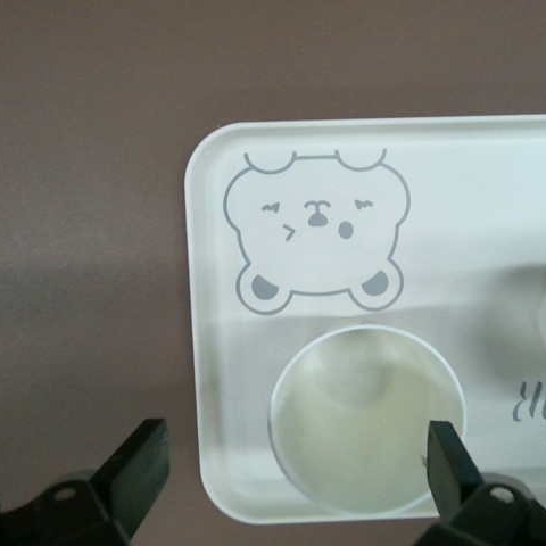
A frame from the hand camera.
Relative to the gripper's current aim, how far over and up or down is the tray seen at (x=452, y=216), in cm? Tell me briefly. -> 8.1 centimeters to the right and 8.9 centimeters up.
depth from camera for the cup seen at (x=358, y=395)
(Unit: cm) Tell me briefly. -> Close to 25.3 centimeters.
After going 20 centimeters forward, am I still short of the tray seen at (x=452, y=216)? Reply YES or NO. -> NO.
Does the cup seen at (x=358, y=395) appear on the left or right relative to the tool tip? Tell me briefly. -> right
